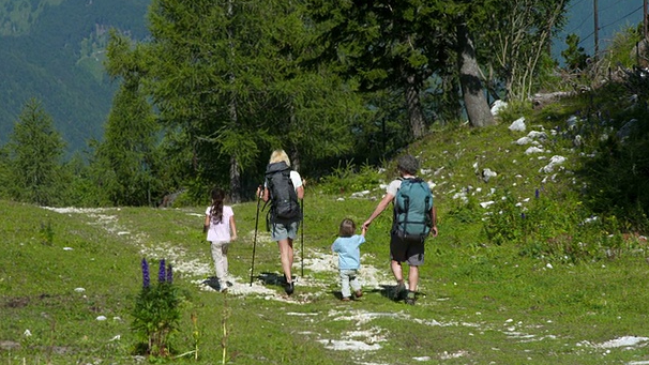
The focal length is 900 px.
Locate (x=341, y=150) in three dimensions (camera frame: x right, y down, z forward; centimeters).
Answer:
(83, -160, 4475)

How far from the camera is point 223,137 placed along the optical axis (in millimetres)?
40918

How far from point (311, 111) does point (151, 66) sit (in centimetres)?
817

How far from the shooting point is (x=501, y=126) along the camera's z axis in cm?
2808

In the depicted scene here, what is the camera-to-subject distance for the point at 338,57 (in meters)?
30.7

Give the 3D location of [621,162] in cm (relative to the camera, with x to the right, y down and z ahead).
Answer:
(674, -46, 2038)

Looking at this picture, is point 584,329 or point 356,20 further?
point 356,20

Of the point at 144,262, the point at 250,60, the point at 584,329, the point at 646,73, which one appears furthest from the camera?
the point at 250,60

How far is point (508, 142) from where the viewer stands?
26.0m

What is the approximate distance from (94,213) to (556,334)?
56.3 feet

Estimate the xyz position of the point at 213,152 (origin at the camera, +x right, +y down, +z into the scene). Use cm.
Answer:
(-565, -153, 4576)

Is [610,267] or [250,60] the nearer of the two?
[610,267]

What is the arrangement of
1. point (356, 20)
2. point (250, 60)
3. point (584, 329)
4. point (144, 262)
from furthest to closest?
1. point (250, 60)
2. point (356, 20)
3. point (584, 329)
4. point (144, 262)

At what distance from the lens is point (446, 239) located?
2012 cm

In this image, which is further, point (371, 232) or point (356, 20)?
point (356, 20)

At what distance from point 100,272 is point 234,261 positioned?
364 cm

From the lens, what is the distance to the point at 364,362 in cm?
932

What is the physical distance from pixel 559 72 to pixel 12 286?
21.3 meters

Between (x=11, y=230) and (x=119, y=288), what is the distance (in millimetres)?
6711

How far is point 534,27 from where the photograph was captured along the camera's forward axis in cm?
4440

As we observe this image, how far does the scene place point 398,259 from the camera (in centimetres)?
1356

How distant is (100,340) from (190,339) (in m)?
0.89

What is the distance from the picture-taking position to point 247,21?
40.0m
